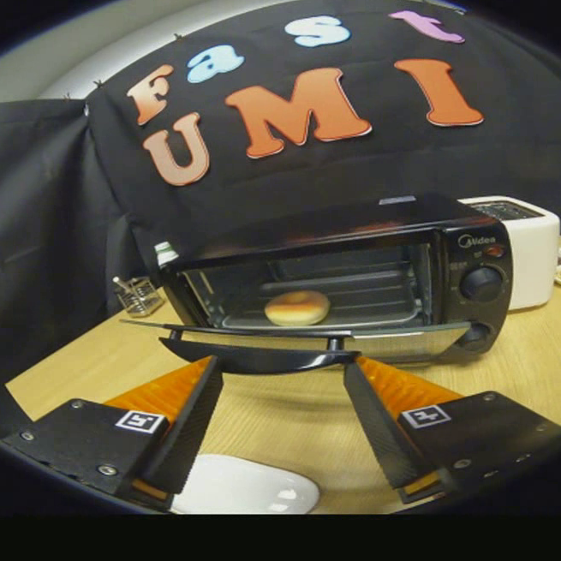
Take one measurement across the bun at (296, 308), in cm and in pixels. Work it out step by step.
Physical size ≈ 7.7 cm
Opposite edges: (264, 308), (329, 308)
Size in pixels = 329 - 264 = 65 px
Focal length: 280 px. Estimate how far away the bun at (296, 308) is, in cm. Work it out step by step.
Depth = focal length · physical size / size in pixels = 280 · 7.7 / 65 = 33.2 cm
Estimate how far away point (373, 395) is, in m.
0.097
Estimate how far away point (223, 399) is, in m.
0.301
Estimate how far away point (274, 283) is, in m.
0.461
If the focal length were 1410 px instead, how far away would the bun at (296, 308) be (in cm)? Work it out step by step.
Depth = focal length · physical size / size in pixels = 1410 · 7.7 / 65 = 167.0 cm
